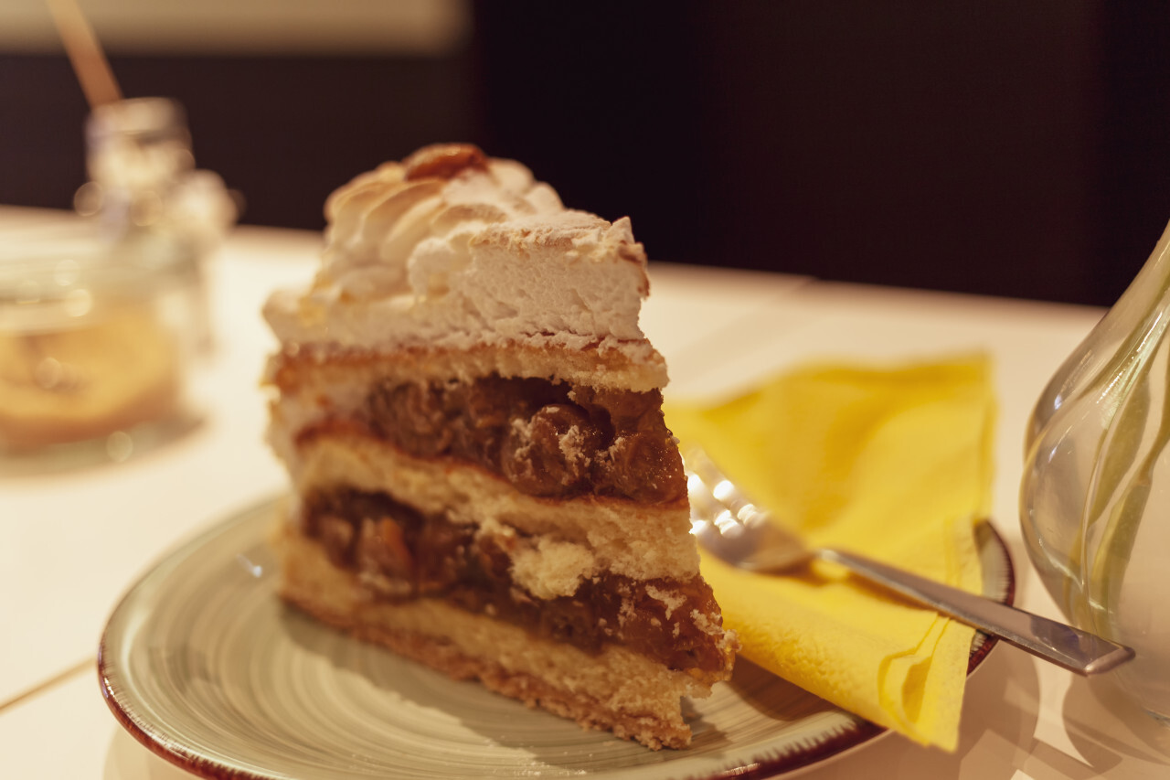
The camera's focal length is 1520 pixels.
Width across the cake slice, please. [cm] 7.9 cm
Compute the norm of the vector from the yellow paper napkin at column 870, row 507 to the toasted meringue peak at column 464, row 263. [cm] 10.5 cm
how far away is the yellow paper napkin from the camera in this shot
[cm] 32.4 cm
